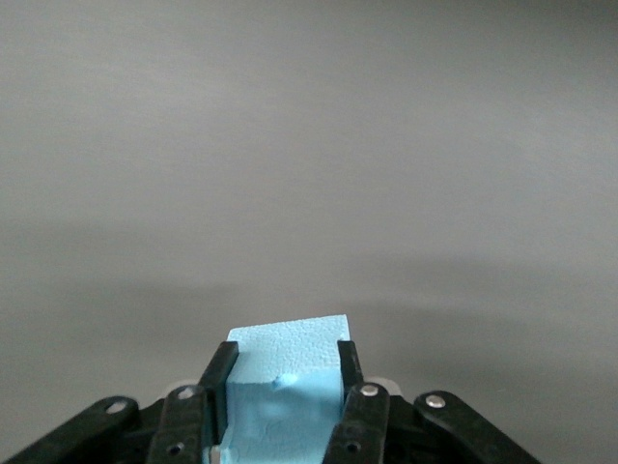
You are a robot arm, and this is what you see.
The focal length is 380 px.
can see the blue block:
yep
the surface at 355,63 z-depth (centimetres):
33
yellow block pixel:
not found
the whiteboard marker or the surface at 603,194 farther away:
not visible
